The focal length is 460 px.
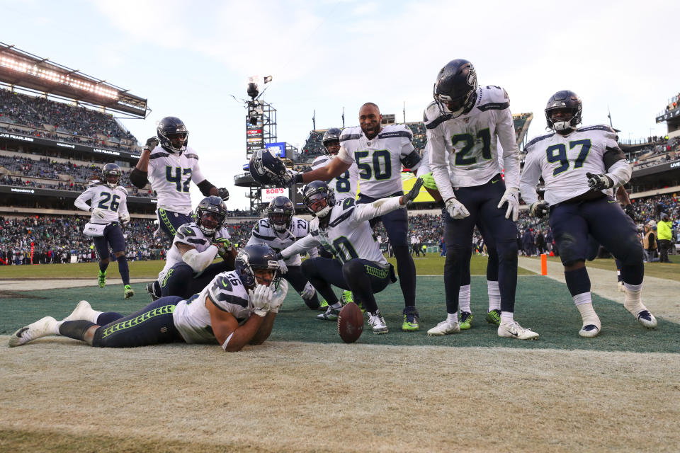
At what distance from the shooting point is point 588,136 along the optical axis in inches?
169

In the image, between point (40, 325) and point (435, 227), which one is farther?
point (435, 227)

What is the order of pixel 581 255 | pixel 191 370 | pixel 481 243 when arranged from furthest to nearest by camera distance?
pixel 481 243 > pixel 581 255 > pixel 191 370

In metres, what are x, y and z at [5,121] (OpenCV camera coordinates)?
(-31.82, -10.00, 43.97)

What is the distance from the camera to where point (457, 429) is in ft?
5.72

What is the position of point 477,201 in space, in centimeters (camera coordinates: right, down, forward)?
(124, -23, 417)

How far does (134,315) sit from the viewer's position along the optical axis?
11.8ft

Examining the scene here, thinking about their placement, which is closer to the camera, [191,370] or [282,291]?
[191,370]

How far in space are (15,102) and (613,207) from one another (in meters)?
56.3

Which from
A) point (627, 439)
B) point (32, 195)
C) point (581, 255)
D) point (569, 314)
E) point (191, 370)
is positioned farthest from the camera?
point (32, 195)

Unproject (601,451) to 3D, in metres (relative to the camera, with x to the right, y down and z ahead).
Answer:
(0.87, 0.75, 1.54)

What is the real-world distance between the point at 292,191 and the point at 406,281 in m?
35.8

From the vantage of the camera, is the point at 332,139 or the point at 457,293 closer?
the point at 457,293

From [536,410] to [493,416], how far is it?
21 cm

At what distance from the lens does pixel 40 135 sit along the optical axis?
1807 inches

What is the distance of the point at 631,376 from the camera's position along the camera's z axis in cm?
246

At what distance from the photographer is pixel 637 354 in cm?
302

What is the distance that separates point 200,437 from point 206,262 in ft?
10.4

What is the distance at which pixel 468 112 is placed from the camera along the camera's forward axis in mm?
4016

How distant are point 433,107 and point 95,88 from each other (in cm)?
5456

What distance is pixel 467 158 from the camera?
4207 millimetres

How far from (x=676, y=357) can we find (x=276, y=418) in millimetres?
2555

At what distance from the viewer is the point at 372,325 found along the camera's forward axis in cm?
430
